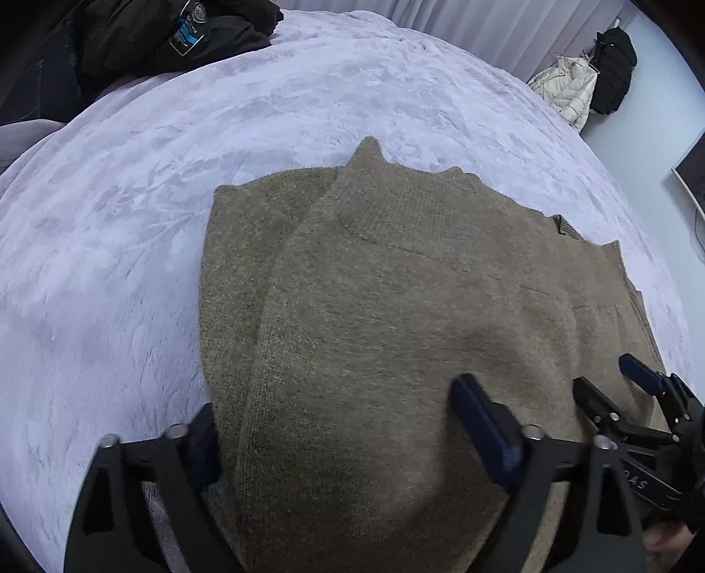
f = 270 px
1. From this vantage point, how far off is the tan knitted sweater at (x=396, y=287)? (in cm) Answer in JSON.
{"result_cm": 11.8}
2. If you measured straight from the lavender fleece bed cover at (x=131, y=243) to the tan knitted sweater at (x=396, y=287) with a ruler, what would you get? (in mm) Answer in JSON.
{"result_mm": 141}
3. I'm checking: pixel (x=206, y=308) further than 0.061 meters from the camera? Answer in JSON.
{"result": true}
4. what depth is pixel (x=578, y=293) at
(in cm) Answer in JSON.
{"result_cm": 16.9}
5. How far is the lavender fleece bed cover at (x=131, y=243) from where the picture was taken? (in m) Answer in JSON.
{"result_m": 0.108}
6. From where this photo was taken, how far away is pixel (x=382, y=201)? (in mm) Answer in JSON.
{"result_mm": 140}
